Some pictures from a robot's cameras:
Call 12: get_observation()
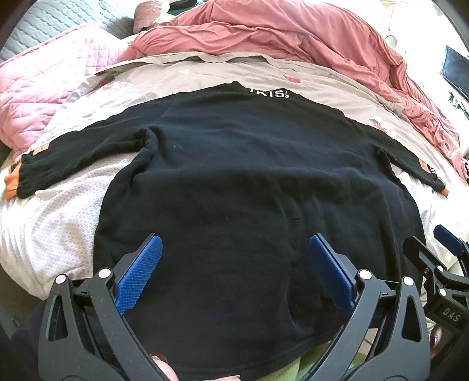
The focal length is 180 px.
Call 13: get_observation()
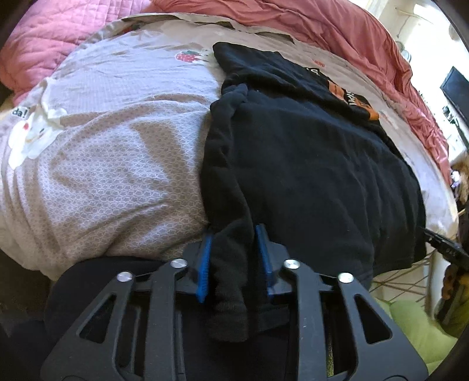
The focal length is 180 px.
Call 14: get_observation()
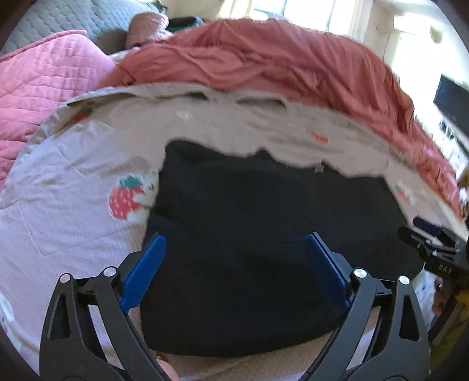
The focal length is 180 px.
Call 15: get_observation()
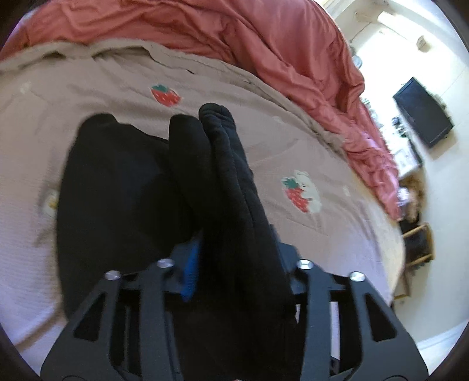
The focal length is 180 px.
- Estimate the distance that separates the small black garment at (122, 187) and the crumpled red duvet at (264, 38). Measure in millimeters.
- 503 millimetres
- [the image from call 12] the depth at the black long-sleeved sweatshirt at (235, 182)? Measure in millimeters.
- 174 millimetres
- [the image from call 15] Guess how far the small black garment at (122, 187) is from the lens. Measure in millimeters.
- 121 millimetres
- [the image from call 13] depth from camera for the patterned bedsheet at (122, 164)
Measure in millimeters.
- 112 millimetres
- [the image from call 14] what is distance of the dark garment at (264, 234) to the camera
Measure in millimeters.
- 159 millimetres
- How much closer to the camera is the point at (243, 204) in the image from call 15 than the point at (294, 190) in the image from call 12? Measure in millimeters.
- 75 millimetres
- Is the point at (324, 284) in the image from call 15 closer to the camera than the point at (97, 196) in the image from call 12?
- yes
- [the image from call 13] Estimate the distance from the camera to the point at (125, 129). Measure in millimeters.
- 125 millimetres
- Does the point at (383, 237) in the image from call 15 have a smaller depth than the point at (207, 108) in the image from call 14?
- no
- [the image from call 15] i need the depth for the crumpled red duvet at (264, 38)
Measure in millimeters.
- 366 millimetres
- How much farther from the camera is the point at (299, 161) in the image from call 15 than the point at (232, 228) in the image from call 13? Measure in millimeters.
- 262 millimetres
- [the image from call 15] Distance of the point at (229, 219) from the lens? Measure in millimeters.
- 101 millimetres
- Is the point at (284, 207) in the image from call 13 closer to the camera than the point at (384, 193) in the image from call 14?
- yes
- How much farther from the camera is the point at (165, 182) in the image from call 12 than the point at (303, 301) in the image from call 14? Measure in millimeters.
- 39 millimetres
